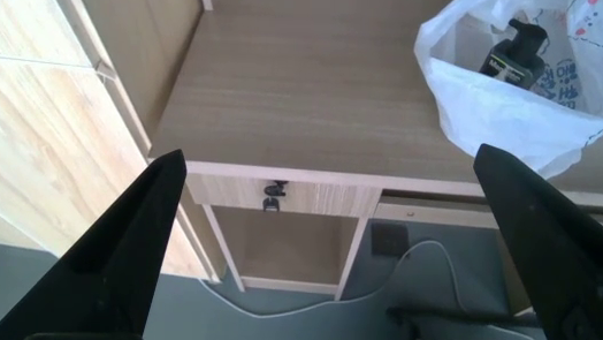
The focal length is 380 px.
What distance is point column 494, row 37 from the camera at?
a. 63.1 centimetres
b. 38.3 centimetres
a
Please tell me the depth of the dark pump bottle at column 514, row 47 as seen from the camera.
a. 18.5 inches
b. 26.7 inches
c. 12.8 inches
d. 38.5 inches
a
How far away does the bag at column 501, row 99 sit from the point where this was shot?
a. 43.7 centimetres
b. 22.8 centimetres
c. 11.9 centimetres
a
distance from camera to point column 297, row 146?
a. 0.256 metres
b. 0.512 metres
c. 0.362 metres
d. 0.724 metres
b
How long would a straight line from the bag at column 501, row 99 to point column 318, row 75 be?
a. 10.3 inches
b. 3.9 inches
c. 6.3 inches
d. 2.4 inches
a
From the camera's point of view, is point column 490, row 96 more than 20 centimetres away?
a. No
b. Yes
b
